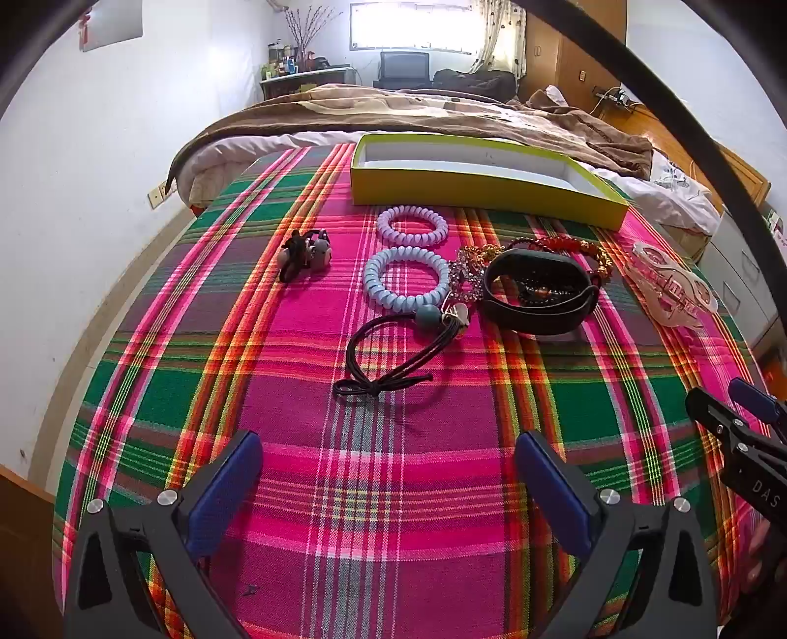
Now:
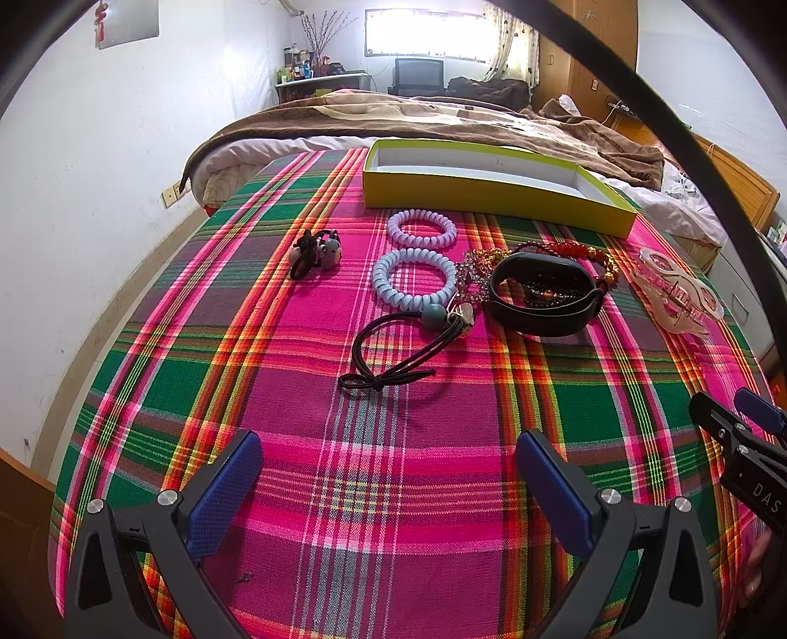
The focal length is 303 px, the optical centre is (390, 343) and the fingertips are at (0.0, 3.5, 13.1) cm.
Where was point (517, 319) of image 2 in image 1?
[512, 318]
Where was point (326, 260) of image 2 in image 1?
[316, 262]
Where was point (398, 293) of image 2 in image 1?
[391, 294]
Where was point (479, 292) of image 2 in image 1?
[473, 291]
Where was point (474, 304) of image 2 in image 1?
[469, 303]
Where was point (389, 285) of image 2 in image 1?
[381, 285]
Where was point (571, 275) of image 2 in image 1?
[565, 271]
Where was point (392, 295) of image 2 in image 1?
[384, 296]
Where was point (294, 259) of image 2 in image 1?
[283, 261]
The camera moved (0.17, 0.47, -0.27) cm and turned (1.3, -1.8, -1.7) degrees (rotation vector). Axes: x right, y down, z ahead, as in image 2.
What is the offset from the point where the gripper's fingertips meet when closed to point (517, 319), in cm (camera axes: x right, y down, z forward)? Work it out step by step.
Match in image 1: (512, 318)
Lens distortion: small
With the camera's turn undone = (512, 318) rotated by (-1.3, 1.8, 1.7) degrees = (524, 328)
Shift in y = 328 - 319 = 9 px, too small to triangulate
Depth by eye: about 14.4 cm
Right of the camera: about 6.5 cm
Down from the camera: about -1.2 cm
From the fingertips = (right, down, depth) - fingertips = (6.5, -1.2, 14.4) - (0.0, 3.5, 13.1) = (6.5, -4.7, 1.3) cm
Is that point where the fingertips would close? no
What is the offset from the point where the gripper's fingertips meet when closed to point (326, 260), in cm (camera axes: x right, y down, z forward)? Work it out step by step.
Match in image 1: (316, 262)
Lens distortion: small
With the camera's turn undone = (316, 262) rotated by (-1.3, 1.8, 1.7) degrees = (329, 268)
Shift in y = 268 - 260 = 8 px, too small to triangulate
Depth by eye: about 18.0 cm
Right of the camera: about -3.9 cm
Down from the camera: about -5.2 cm
From the fingertips = (right, down, depth) - fingertips = (-3.9, -5.2, 18.0) - (0.0, 3.5, 13.1) = (-3.9, -8.7, 4.9) cm
Is that point where the fingertips would close? no
